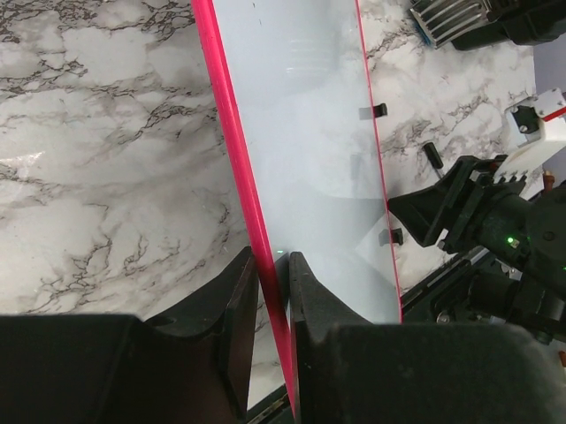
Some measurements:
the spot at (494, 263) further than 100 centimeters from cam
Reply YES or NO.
NO
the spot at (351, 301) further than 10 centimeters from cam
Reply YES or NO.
YES
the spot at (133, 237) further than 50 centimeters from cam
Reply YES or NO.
NO
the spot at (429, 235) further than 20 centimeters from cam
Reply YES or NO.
YES
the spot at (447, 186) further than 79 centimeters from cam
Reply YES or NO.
NO
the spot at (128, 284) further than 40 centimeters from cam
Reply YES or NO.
NO
